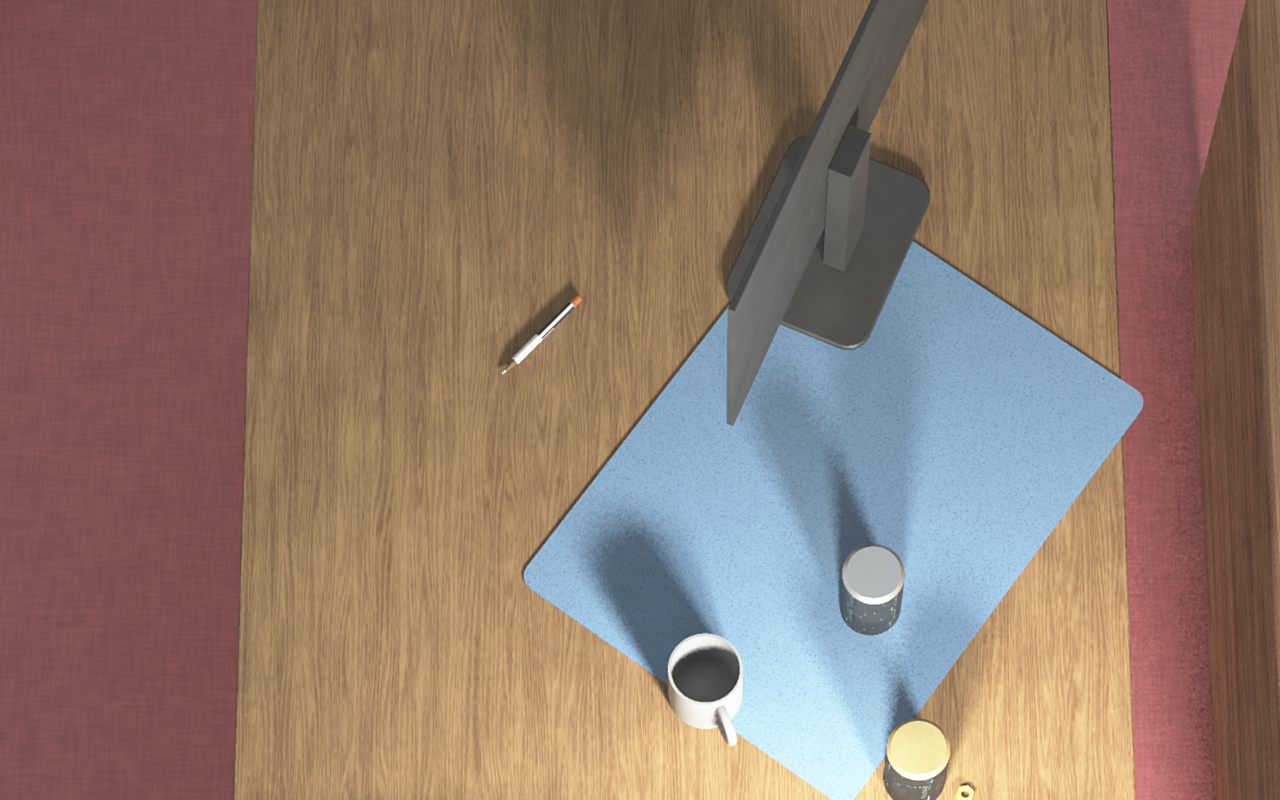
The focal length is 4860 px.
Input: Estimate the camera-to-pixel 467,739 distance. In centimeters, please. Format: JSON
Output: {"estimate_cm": 519}
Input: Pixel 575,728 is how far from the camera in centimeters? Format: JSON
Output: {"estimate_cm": 519}
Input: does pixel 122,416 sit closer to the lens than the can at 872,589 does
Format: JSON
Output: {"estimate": false}
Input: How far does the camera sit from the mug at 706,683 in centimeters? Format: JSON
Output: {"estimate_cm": 520}
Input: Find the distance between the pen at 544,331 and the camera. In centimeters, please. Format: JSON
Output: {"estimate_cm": 534}
